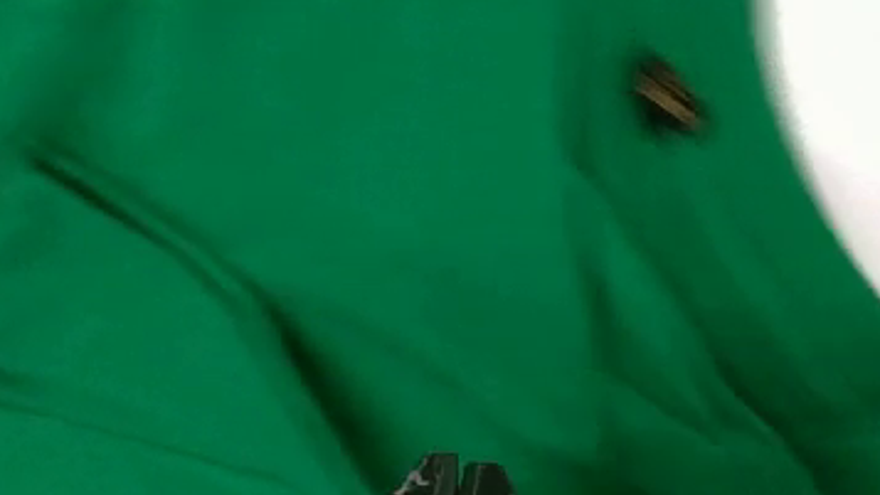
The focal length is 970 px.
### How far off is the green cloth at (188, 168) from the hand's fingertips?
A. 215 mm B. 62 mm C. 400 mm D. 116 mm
D

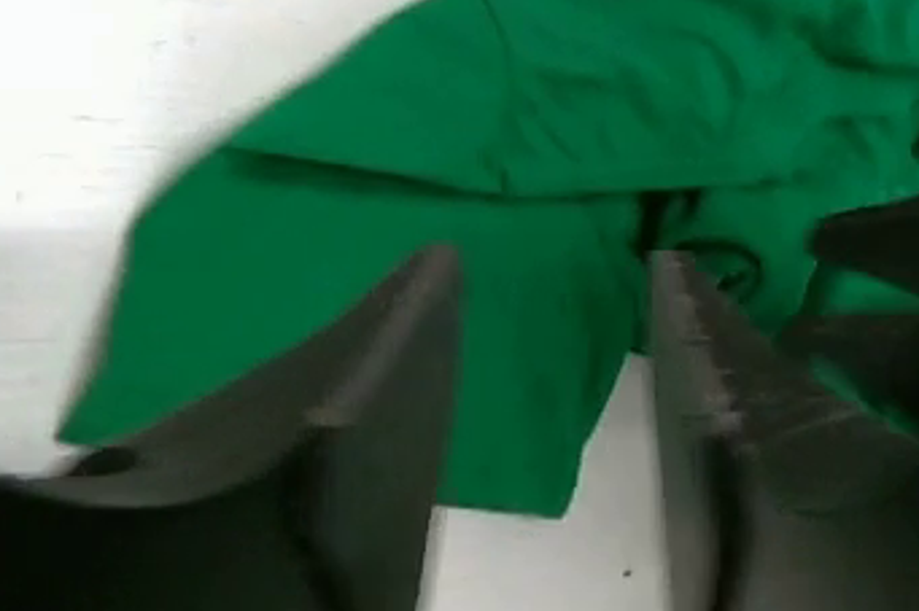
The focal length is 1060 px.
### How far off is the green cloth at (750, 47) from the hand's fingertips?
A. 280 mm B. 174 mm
A

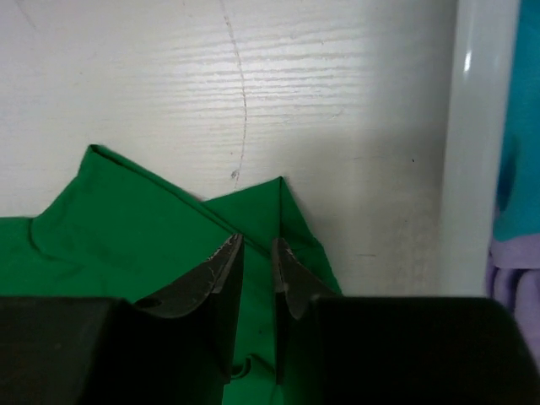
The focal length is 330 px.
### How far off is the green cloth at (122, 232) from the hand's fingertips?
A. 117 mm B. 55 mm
A

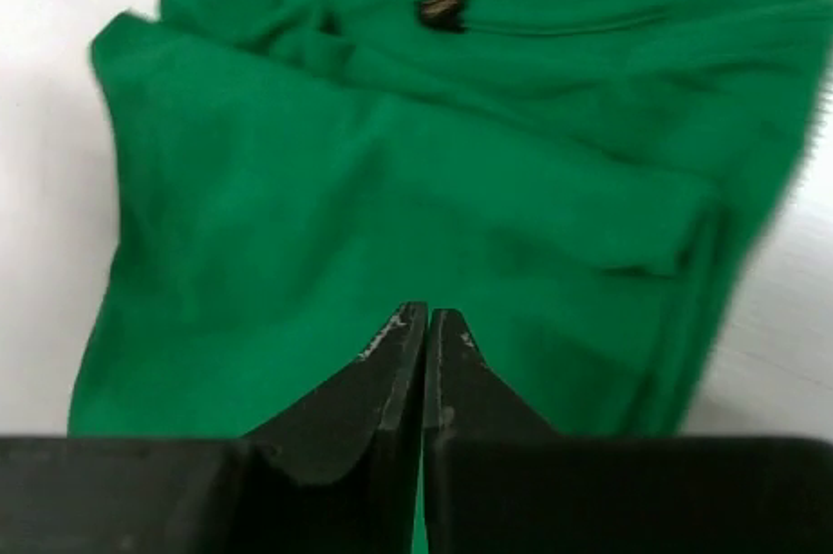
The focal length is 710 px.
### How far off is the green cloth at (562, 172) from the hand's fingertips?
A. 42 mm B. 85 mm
B

